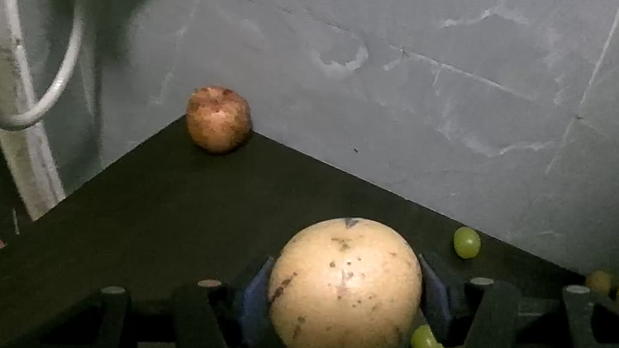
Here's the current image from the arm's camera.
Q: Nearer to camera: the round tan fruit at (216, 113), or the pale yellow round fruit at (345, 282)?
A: The pale yellow round fruit
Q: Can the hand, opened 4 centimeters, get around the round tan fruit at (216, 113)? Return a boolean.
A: False
